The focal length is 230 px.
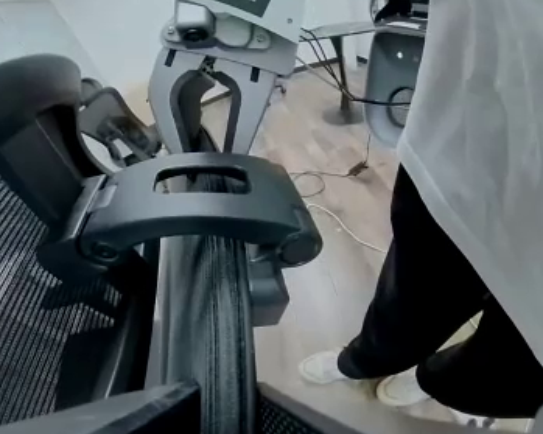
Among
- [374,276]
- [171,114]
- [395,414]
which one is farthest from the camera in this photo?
[374,276]

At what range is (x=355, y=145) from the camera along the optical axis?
1610 millimetres

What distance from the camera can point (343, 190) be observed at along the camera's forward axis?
1327mm

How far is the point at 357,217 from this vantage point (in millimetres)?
1171

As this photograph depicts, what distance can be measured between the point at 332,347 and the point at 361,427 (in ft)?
0.954

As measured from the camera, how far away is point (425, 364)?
1.900ft

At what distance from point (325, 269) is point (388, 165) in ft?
2.656

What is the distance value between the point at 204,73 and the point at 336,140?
5.390 feet

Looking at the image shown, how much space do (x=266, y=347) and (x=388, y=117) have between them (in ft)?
3.603

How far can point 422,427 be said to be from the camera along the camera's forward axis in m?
0.511

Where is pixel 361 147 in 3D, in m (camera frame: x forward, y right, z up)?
(1.583, 0.597, 0.473)

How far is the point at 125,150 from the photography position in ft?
5.131

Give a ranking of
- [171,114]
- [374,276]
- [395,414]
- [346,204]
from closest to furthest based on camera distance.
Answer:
[171,114]
[395,414]
[374,276]
[346,204]

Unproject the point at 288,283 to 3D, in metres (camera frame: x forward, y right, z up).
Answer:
(0.987, 0.079, -0.283)

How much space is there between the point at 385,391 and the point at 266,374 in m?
0.415

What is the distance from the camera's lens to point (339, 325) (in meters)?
0.816

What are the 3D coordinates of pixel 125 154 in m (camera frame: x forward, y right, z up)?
(1.582, -1.067, 0.519)

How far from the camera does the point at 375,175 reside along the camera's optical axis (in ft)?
4.468

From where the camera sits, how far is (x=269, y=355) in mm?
778

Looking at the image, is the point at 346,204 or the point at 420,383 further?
the point at 346,204

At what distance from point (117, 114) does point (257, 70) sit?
5.290ft

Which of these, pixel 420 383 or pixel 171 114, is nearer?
pixel 171 114

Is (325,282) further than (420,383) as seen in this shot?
Yes
